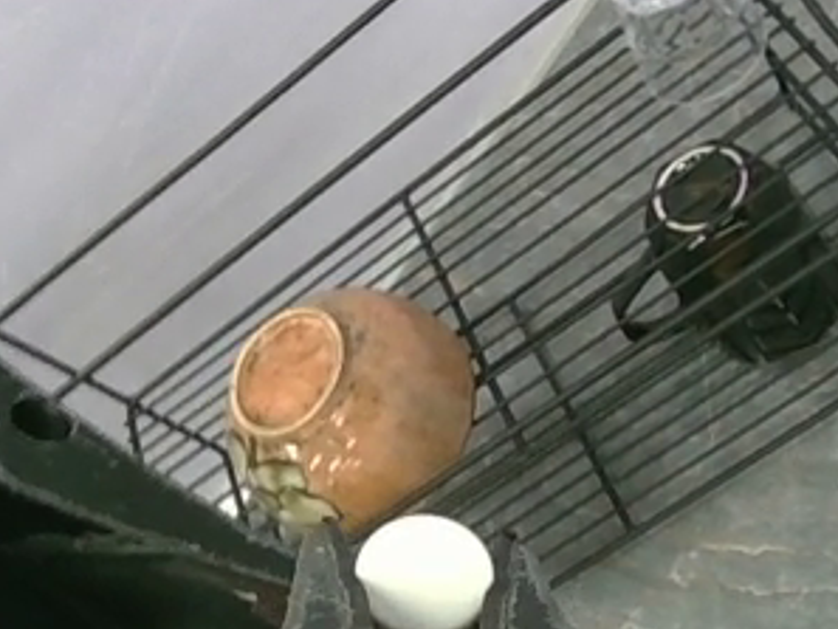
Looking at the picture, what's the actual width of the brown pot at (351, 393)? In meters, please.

roughly 0.115m

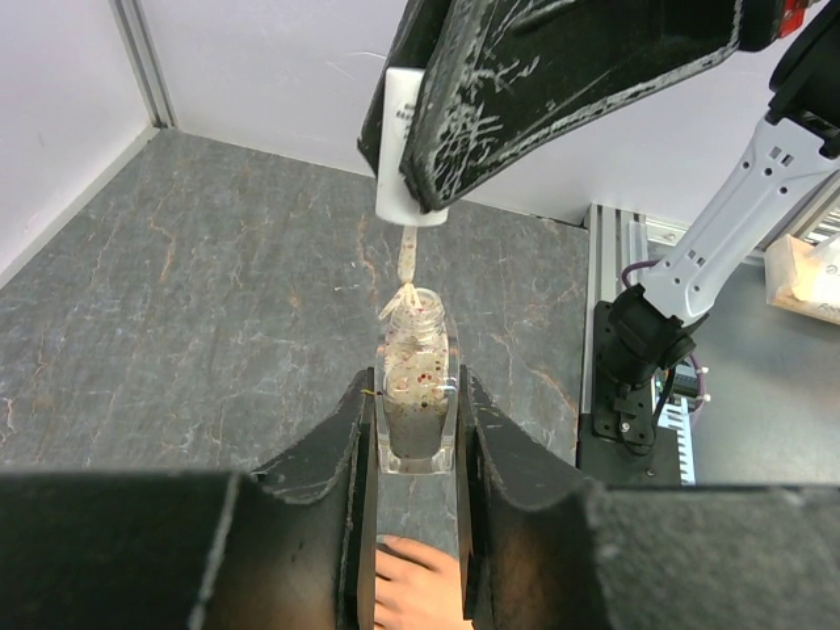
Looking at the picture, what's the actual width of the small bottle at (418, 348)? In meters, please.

roughly 0.019m

